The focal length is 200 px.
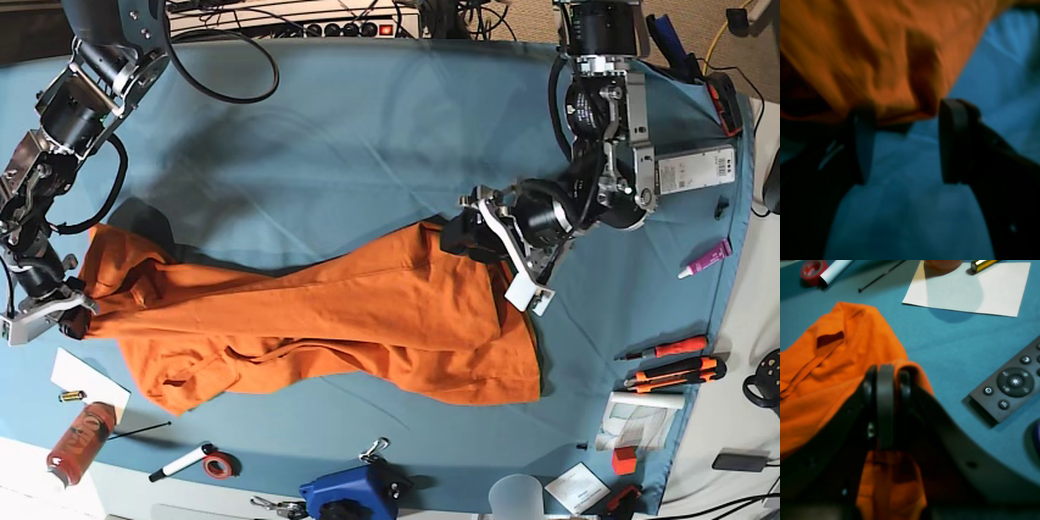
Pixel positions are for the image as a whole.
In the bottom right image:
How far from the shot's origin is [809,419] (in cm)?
18.6

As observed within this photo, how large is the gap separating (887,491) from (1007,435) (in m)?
0.12

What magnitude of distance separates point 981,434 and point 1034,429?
0.04 metres

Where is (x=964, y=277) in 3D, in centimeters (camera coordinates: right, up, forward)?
(7.0, 14.6, 26.3)

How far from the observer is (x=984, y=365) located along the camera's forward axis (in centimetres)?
22.0

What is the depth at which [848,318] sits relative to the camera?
25.8 centimetres

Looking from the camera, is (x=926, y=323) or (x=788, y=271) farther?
(x=788, y=271)

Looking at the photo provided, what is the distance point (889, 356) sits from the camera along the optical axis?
22.9 cm

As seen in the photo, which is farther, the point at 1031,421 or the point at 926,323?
the point at 926,323

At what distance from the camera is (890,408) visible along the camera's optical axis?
94mm

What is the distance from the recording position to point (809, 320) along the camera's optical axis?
0.28 meters

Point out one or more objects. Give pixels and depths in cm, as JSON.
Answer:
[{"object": "white paper", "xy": [970, 288], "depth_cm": 25.6}, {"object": "black remote", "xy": [1039, 364], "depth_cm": 19.8}]

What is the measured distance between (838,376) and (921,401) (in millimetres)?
182

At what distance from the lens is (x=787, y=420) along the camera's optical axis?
0.617 feet

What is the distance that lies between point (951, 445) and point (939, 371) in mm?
167

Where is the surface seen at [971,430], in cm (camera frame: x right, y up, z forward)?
(5.9, -3.9, 20.0)

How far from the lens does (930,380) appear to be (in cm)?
22.3

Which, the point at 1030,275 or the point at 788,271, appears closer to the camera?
the point at 1030,275
